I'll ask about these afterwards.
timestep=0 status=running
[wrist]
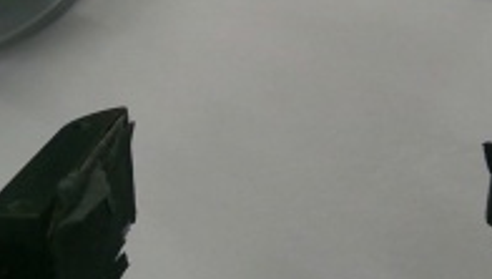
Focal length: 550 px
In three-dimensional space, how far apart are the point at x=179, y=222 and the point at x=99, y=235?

They're about 4.2 inches apart.

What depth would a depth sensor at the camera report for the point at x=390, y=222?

Its depth is about 6.9 inches.

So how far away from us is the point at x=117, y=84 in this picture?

Roughly 8.9 inches.

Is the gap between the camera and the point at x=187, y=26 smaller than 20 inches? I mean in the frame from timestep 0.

Yes.

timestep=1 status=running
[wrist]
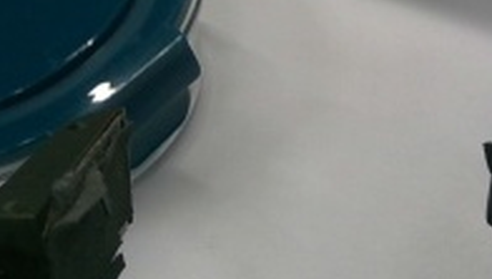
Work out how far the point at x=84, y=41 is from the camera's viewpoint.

Somewhere near 6.7 inches.

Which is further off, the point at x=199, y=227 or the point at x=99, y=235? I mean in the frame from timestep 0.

That would be the point at x=199, y=227.

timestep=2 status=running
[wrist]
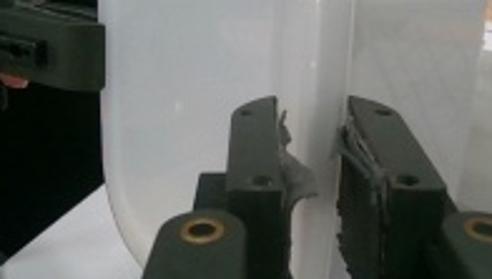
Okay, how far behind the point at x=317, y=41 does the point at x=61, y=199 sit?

That's about 48.4 inches.

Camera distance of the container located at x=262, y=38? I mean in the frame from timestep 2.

That's 4.9 inches.

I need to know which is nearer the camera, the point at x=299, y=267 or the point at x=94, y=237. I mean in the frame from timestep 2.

The point at x=299, y=267, I think.

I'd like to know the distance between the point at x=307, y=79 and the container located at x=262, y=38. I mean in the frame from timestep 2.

I get 1.0 inches.

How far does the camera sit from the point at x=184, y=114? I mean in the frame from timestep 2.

That's 6.7 inches.

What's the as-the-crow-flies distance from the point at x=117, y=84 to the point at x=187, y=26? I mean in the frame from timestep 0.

My estimate is 1.5 inches.

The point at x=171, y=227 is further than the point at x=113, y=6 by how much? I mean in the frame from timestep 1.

Roughly 1.3 inches.

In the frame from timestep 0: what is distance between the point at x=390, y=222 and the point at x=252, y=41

roughly 3.7 inches

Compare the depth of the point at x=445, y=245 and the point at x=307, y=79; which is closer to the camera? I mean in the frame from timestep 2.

Looks like the point at x=445, y=245.

